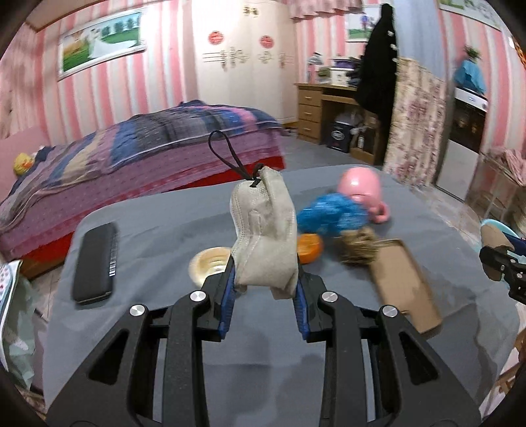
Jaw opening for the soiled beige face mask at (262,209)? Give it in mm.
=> 32
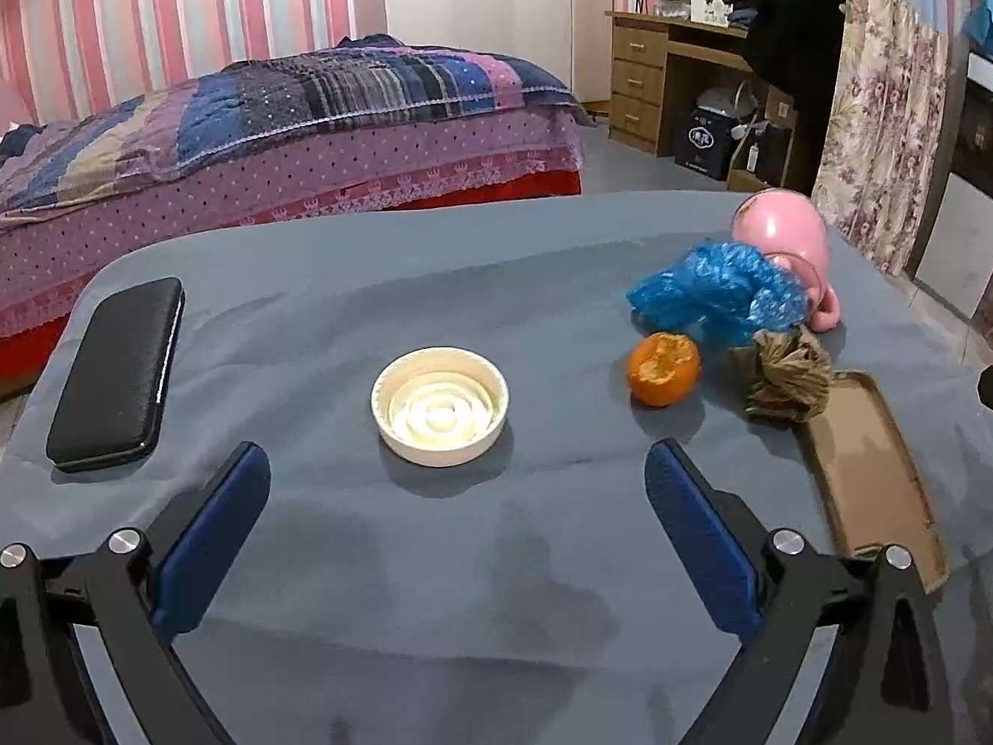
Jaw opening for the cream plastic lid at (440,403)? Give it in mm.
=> 60
